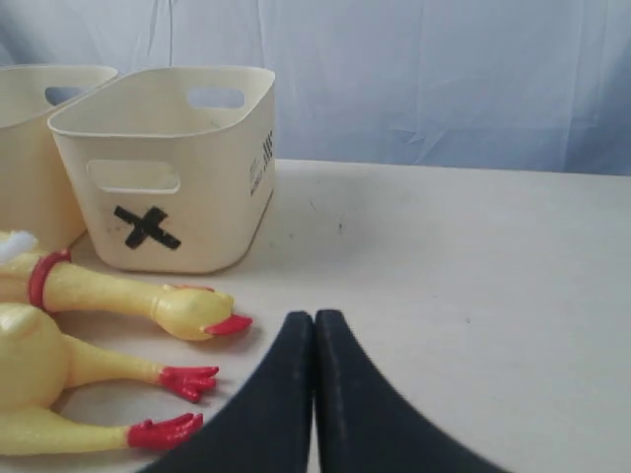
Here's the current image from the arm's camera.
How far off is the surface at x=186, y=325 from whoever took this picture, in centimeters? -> 37.9 centimeters
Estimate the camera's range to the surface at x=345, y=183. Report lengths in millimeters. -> 649 millimeters
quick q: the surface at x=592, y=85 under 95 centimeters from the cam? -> yep
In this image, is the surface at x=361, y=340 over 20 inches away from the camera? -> nope
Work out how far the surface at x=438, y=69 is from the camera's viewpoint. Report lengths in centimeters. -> 73.6 centimeters
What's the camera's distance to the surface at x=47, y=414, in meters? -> 0.315 meters
